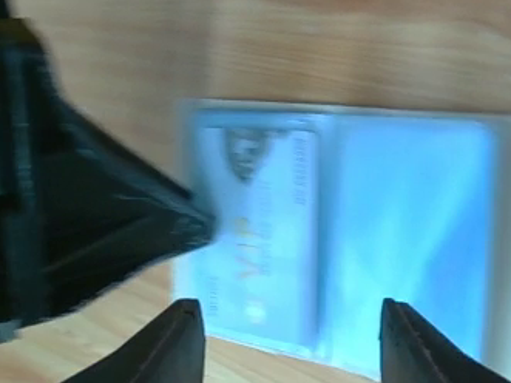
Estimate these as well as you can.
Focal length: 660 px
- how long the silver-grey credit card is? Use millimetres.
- 87 mm
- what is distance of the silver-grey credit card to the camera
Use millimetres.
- 277 mm
